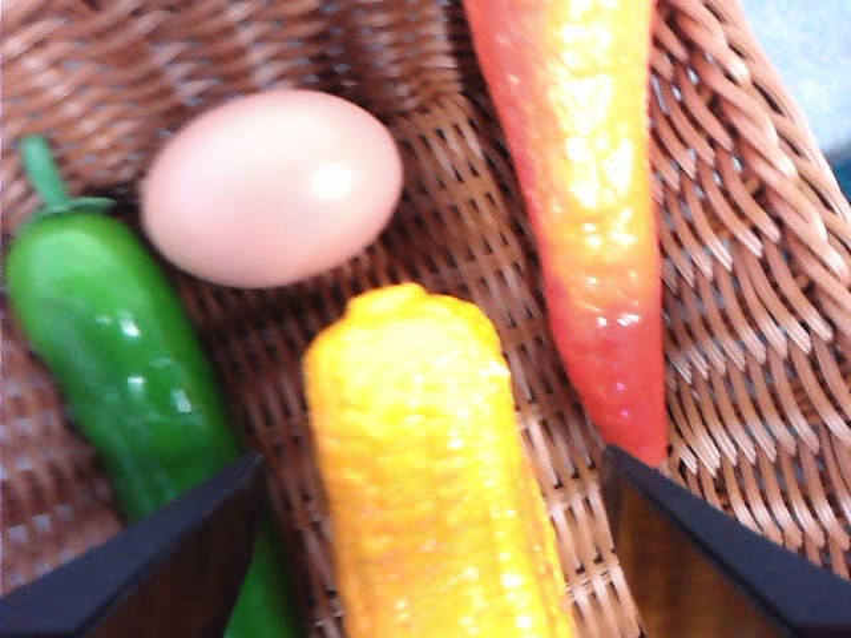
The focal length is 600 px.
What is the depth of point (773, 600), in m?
0.07
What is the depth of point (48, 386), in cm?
14.2
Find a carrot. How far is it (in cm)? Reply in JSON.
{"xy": [585, 213], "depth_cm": 12.9}
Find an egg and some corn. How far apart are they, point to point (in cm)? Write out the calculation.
Egg: at (273, 186), depth ≈ 13.0 cm
Corn: at (426, 465), depth ≈ 11.3 cm
Offset across the image ≈ 6.5 cm
Depth offset = 13.0 − 11.3 = 1.7 cm
Total distance = √(offset across the image² + depth offset²) = √(6.5² + 1.7²) = 6.7 cm
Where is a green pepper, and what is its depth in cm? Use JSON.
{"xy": [113, 346], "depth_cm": 13.2}
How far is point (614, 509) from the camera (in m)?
0.11
